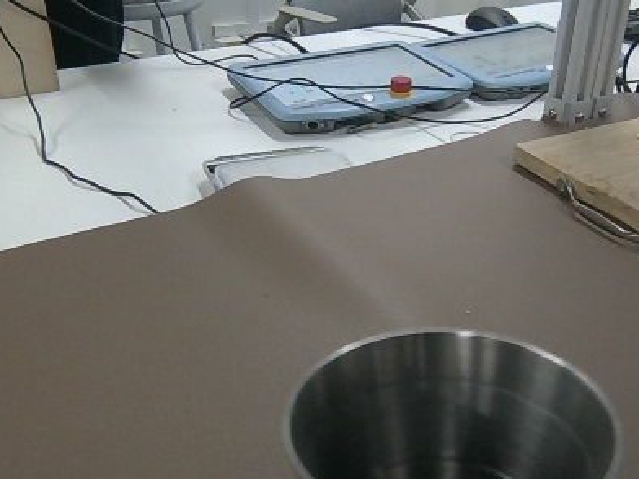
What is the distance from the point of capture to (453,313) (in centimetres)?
45.8

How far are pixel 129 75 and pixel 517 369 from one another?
1.055 m

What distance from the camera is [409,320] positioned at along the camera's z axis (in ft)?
1.487

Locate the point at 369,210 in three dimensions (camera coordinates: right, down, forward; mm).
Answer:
(38, -22, 571)

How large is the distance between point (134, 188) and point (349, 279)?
1.359ft

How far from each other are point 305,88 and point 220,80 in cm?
17.9

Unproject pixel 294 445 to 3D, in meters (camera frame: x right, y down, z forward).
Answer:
(-0.005, 0.045, 0.166)

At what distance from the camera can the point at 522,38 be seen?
4.099 feet

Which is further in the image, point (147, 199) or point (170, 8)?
point (170, 8)

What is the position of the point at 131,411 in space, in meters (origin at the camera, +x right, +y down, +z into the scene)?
(-0.094, 0.087, 0.390)

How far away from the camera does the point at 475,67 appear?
3.645 ft

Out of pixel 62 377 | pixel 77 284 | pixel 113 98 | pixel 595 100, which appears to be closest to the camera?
pixel 62 377

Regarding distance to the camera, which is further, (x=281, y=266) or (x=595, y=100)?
(x=595, y=100)

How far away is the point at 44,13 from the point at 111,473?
832 mm

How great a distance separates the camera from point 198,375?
0.412 meters

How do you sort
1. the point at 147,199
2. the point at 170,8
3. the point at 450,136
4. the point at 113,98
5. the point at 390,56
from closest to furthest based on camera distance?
the point at 147,199
the point at 450,136
the point at 113,98
the point at 390,56
the point at 170,8

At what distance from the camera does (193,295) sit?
47.7cm

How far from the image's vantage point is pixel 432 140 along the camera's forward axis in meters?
0.949

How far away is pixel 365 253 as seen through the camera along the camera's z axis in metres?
0.520

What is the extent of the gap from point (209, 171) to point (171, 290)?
353mm

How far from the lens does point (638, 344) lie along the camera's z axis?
0.431m

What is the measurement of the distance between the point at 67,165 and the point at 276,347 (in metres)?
0.539

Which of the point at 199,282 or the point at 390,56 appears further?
the point at 390,56
